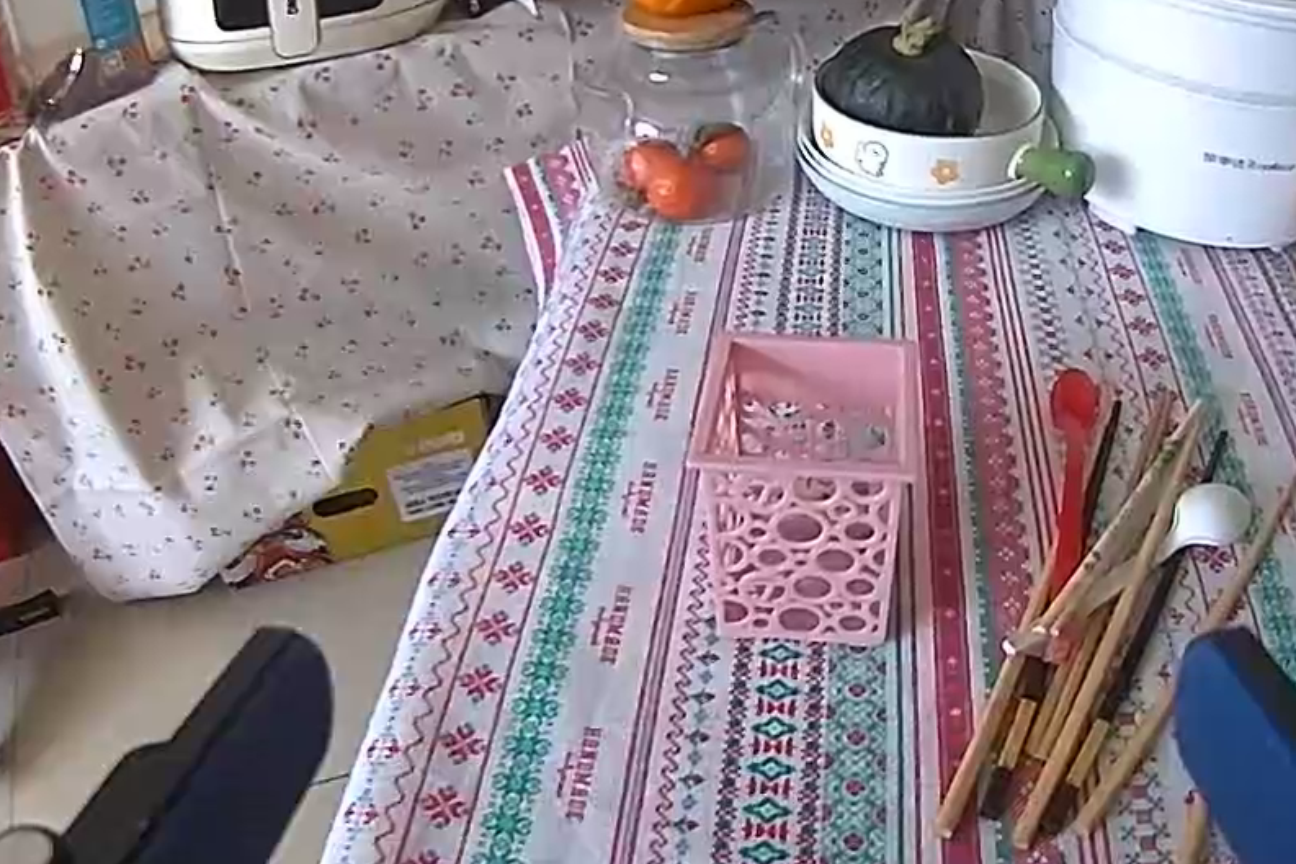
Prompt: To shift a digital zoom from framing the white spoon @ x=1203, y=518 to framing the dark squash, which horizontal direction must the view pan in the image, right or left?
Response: Left.

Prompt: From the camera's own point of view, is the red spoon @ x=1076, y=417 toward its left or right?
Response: Right.

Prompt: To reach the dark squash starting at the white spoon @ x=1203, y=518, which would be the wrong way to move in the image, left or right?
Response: Right.

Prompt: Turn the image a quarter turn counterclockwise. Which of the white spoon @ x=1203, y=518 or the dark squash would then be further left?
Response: The dark squash.

